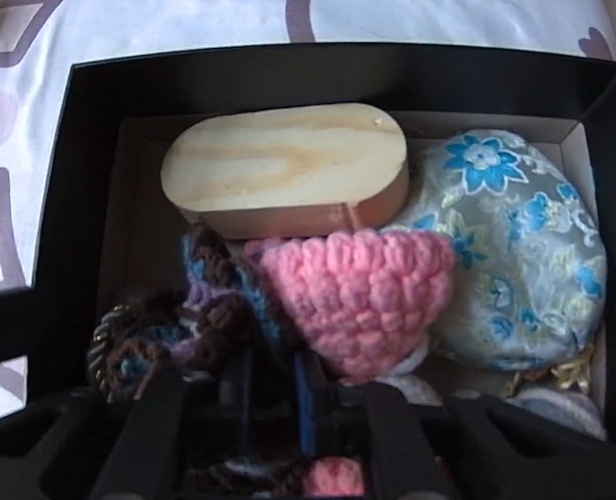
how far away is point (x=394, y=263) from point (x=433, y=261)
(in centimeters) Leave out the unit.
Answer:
1.3
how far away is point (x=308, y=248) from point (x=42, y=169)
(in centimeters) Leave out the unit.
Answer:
15.5
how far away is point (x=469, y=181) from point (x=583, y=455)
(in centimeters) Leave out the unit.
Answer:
13.2
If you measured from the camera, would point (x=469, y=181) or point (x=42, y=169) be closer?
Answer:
point (x=469, y=181)
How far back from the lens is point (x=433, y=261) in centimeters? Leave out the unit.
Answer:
15.0
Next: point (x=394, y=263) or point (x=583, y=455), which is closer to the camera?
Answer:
point (x=583, y=455)
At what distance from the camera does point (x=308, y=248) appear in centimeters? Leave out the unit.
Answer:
15.3
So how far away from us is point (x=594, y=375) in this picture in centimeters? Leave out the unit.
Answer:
16.9
